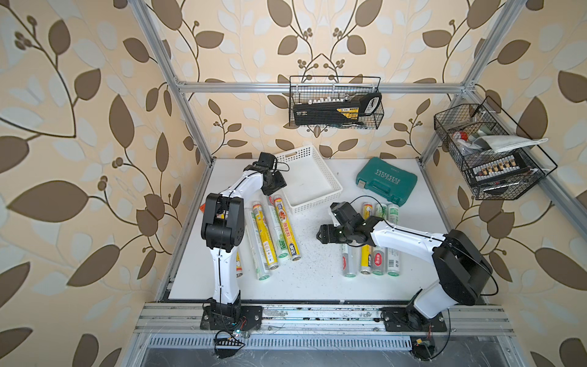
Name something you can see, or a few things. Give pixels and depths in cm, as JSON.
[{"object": "aluminium base rail", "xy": [152, 320], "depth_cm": 75.9}, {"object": "green plastic tool case", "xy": [387, 181], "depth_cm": 107.3}]
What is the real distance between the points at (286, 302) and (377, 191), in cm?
62.2
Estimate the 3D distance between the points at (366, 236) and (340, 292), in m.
0.31
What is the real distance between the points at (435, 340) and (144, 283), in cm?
97.8
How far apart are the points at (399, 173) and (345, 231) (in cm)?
53.9
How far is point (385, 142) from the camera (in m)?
1.18
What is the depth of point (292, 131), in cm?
112.9
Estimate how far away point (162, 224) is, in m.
0.88
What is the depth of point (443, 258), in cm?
44.8
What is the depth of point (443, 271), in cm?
45.6
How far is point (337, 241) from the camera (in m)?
0.79
